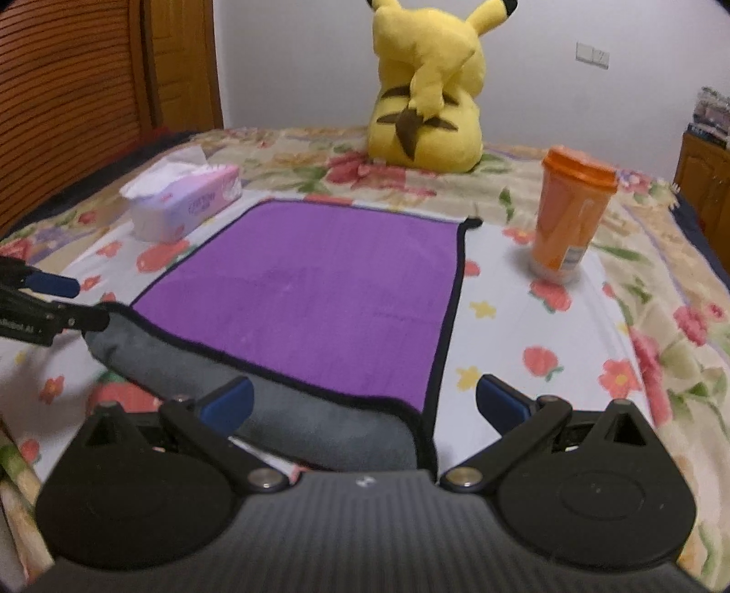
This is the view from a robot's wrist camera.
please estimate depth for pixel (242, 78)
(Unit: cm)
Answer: 154.2 cm
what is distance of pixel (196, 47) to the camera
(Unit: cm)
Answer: 129.3 cm
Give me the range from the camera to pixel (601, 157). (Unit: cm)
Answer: 126.6 cm
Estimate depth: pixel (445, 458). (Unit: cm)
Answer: 18.6 cm
